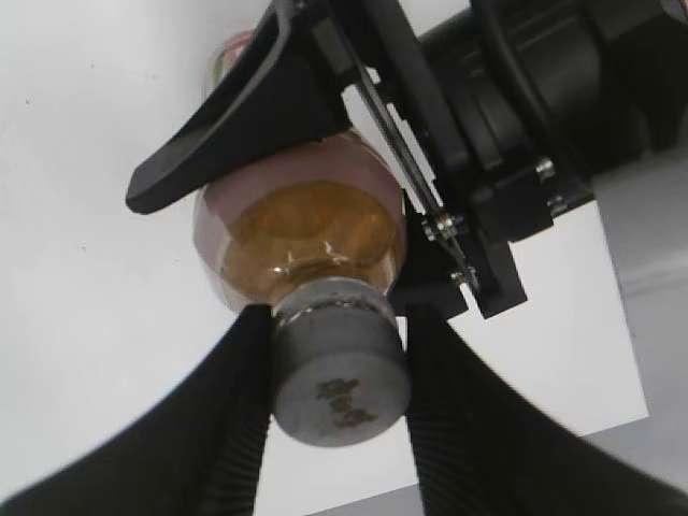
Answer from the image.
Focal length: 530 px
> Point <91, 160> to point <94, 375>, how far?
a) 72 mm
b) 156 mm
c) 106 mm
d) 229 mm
b
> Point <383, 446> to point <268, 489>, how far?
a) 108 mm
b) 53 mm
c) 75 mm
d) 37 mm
a
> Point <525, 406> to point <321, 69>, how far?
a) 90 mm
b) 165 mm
a
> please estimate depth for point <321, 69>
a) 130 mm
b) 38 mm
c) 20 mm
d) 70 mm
a
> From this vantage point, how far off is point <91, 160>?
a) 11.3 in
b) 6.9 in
a
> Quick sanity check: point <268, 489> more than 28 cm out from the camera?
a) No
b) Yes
b
